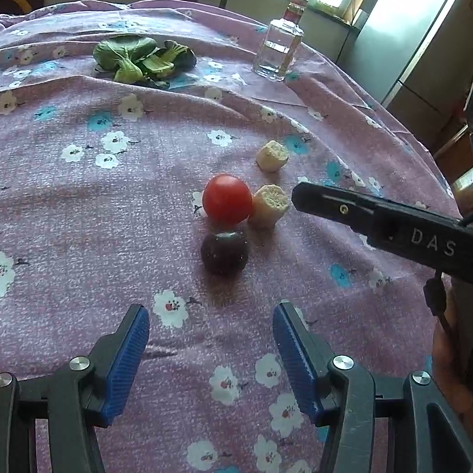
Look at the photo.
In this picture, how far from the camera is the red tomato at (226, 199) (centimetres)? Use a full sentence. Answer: The red tomato at (226, 199) lies at roughly 17.1 centimetres from the camera.
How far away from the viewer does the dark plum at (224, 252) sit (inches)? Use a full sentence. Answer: The estimated depth of the dark plum at (224, 252) from the camera is 6.1 inches.
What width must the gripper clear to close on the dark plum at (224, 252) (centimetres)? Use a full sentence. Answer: The dark plum at (224, 252) has a width of 2.7 centimetres.
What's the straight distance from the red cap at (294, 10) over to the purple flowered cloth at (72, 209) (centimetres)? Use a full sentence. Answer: The Euclidean distance from the red cap at (294, 10) to the purple flowered cloth at (72, 209) measures 38.1 centimetres.
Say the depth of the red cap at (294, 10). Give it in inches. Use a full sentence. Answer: Seen from the camera, the red cap at (294, 10) lies at a depth of 11.0 inches.
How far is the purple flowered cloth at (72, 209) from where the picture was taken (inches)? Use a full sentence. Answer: The purple flowered cloth at (72, 209) is at a depth of 6.4 inches.
